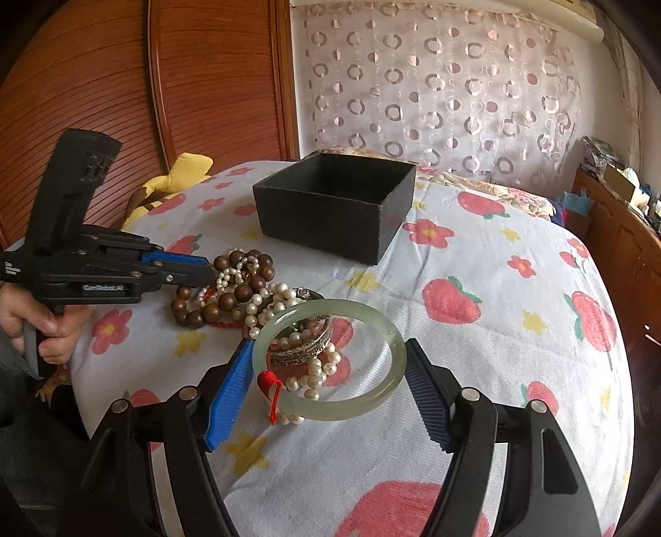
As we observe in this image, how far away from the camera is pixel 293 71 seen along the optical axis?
1.688 metres

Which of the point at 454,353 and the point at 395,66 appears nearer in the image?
the point at 454,353

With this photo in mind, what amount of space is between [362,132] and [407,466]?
2261mm

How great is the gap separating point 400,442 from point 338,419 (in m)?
0.049

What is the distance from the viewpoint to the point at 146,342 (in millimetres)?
156

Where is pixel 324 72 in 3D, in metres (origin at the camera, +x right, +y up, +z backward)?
(-0.043, 1.768, -1.649)

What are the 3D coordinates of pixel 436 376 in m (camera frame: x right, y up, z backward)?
(0.039, -0.036, -0.082)

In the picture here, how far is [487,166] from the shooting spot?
62.22 inches

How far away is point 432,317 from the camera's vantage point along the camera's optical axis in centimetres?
16.8

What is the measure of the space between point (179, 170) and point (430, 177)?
3.639 feet

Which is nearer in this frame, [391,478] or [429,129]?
[391,478]

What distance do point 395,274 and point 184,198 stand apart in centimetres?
37.7

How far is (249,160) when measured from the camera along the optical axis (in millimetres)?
1109

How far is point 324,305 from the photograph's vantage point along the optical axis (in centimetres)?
13.5

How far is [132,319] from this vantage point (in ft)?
0.572

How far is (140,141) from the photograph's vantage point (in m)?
0.605

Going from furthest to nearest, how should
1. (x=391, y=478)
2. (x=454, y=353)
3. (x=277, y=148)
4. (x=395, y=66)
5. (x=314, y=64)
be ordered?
(x=314, y=64), (x=395, y=66), (x=277, y=148), (x=454, y=353), (x=391, y=478)

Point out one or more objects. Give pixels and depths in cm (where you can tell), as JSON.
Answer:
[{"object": "open black box", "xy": [331, 215], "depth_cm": 19.9}, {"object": "silver bracelet", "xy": [300, 353]}, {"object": "pearl strands", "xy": [308, 374]}, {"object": "pale green bangle", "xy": [331, 407]}]
